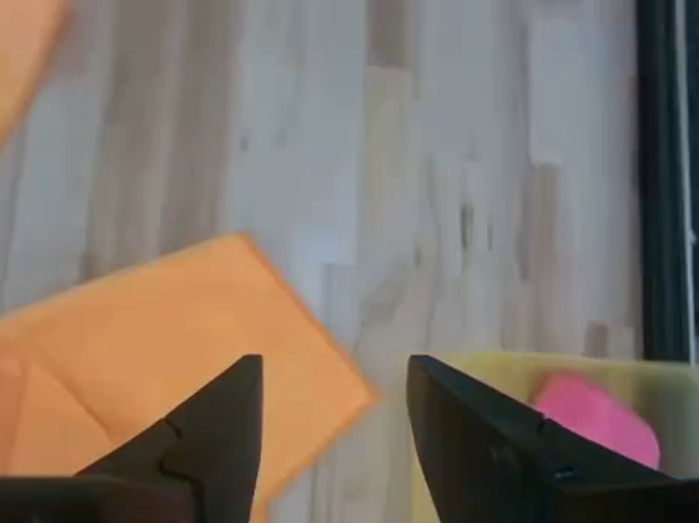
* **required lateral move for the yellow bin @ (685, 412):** right
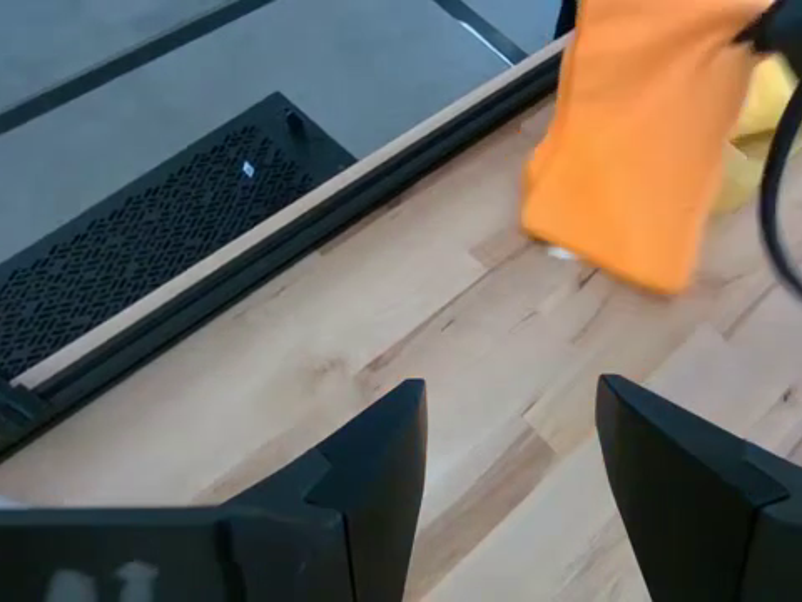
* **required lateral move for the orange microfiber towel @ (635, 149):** right
